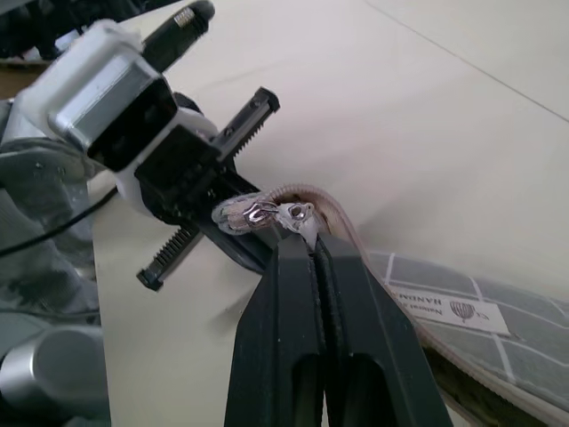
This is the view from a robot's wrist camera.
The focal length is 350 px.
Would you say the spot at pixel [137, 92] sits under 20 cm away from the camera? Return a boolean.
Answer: True
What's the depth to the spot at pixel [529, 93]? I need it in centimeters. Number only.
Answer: 29.6
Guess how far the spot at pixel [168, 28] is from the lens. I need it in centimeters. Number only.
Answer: 15.7
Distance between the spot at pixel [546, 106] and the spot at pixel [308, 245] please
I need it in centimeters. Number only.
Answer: 30.2
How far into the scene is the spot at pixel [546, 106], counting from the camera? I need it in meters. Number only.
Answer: 0.283
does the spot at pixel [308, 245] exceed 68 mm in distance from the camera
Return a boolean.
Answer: True
